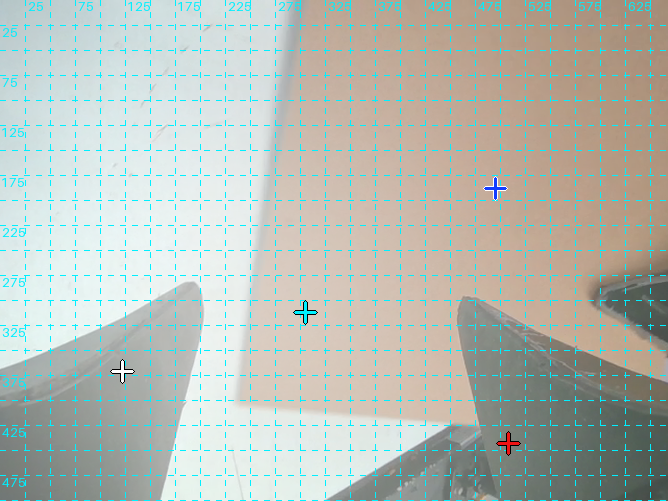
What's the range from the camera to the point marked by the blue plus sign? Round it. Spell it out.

thirty centimetres

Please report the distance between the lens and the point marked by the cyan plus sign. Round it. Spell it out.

twenty-eight centimetres

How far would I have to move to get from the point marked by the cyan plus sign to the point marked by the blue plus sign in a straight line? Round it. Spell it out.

fifteen centimetres

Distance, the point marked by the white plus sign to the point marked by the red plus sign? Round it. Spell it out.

nine centimetres

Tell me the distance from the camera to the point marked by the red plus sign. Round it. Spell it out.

eleven centimetres

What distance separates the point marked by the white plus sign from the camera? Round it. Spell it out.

nine centimetres

